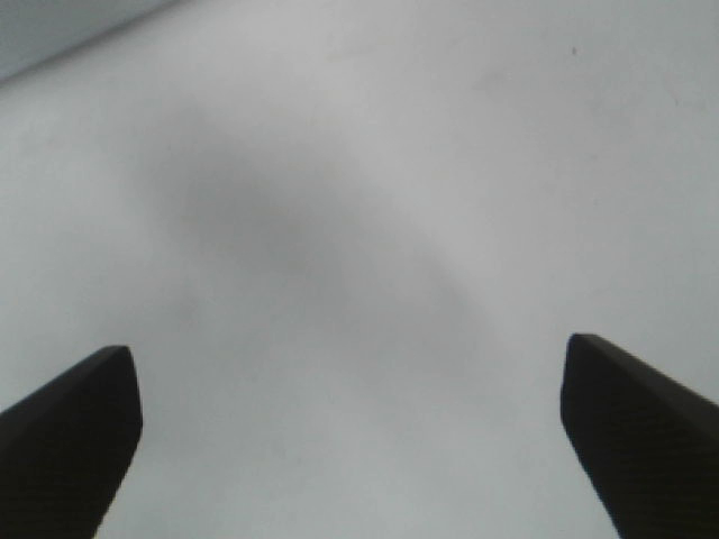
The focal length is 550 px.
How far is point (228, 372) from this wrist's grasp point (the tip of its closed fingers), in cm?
10.9

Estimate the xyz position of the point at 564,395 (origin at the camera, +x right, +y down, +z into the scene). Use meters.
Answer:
(0.040, 0.029, 0.107)

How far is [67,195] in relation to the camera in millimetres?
218

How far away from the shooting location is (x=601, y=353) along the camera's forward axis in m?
0.105

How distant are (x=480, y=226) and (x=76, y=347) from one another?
176 millimetres

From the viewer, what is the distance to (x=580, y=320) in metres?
0.262

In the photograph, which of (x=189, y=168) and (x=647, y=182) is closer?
(x=189, y=168)

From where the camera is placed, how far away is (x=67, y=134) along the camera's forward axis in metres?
0.224

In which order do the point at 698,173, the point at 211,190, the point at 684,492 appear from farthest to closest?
the point at 698,173
the point at 211,190
the point at 684,492

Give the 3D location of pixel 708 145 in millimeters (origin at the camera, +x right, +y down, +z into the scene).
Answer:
(189, -54, 301)

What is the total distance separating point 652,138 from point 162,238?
9.82 inches

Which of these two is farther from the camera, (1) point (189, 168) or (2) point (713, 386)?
(2) point (713, 386)

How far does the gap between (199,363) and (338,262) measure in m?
0.069

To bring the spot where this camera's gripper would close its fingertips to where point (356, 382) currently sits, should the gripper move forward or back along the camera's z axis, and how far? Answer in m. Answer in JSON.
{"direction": "forward", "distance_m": 0.105}

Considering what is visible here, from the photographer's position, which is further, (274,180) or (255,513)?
(274,180)

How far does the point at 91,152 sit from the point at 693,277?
0.286 metres

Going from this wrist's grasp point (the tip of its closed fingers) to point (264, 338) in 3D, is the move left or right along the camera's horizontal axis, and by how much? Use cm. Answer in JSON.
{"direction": "left", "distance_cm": 3.7}

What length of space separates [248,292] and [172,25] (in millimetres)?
122

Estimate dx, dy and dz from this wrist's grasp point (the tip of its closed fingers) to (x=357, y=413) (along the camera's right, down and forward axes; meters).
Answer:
(0.000, 0.036, 0.103)

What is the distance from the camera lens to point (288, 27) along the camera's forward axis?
258mm

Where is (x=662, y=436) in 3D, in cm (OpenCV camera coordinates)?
(4.4, 2.8, 8.1)

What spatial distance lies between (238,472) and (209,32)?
185 mm

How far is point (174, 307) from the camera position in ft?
0.711

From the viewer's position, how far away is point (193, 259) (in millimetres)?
222

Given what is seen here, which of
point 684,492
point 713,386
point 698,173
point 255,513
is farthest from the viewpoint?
point 698,173

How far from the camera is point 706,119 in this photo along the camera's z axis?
0.305 meters

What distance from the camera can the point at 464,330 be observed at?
0.808 ft
